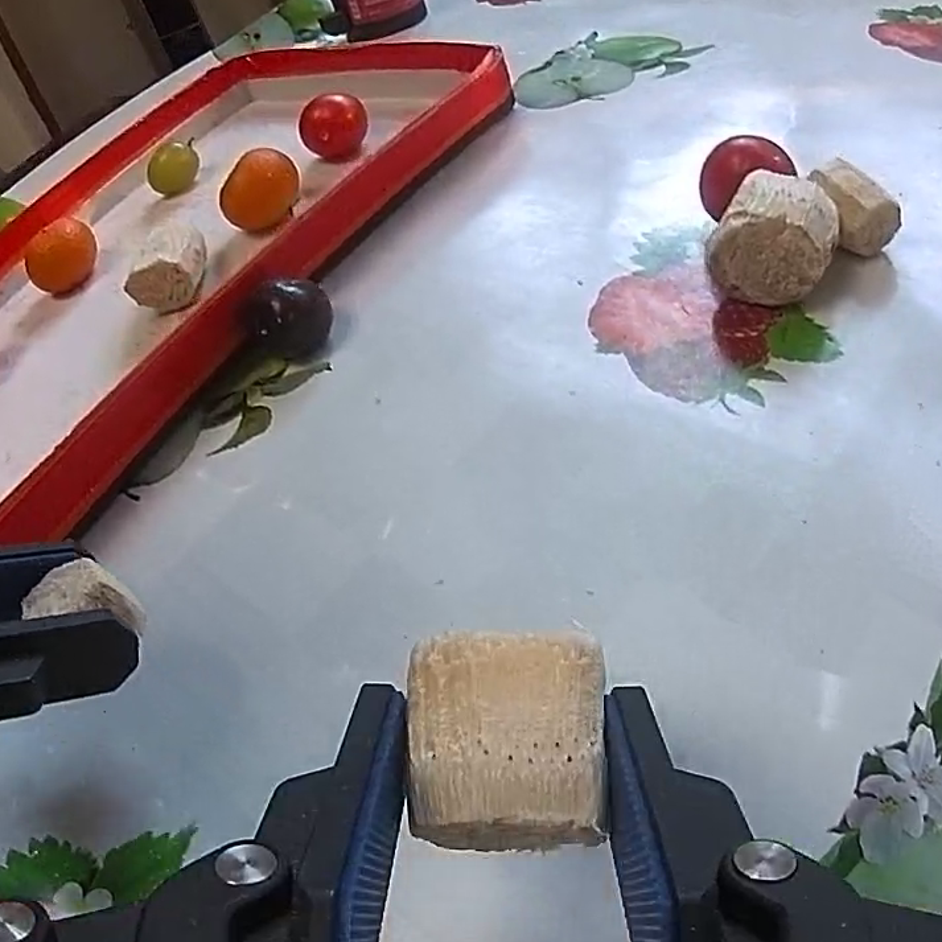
> What's the grasp width for the beige block? In cm, please.
2.7 centimeters
> How far into the scene is the beige block, counting from the camera?
Options: 10.8 centimeters | 2.2 centimeters | 3.8 centimeters | 6.4 centimeters
10.8 centimeters
